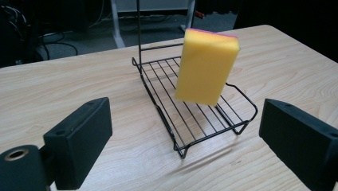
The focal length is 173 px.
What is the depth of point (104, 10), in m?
1.70
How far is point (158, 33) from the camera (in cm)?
171.2
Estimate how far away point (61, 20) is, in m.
1.43
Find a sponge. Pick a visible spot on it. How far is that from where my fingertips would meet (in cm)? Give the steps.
Where the fingertips would meet: at (184, 105), depth ~ 11.2 cm
Sponge: at (207, 66), depth ~ 22.9 cm
Forward = object depth - fingertip depth = 22.9 - 11.2 = 11.7 cm
Right of the fingertips ~ 4.1 cm
Down from the fingertips ~ -4.5 cm
Straight-line distance = sqrt(forward**2 + right**2 + down**2) = sqrt(11.7**2 + 4.1**2 + (-4.5)**2) = 13.2 cm
